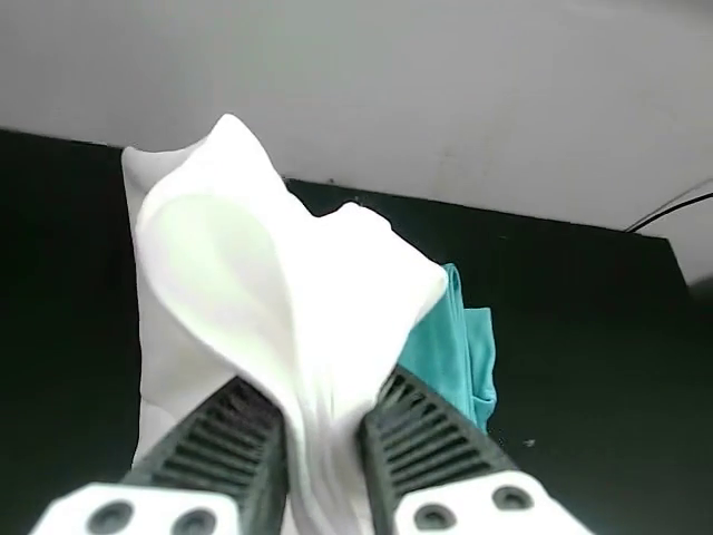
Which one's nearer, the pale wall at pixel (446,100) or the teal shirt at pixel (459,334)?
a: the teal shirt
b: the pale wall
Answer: a: the teal shirt
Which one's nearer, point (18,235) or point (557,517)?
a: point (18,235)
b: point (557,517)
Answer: b: point (557,517)
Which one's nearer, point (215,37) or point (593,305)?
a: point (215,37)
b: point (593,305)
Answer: a: point (215,37)
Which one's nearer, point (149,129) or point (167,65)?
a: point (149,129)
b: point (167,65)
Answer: b: point (167,65)
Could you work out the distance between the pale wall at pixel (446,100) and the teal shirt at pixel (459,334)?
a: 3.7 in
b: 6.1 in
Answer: b: 6.1 in
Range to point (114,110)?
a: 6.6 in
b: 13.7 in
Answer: b: 13.7 in
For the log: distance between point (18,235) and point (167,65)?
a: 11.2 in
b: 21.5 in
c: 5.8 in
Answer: c: 5.8 in
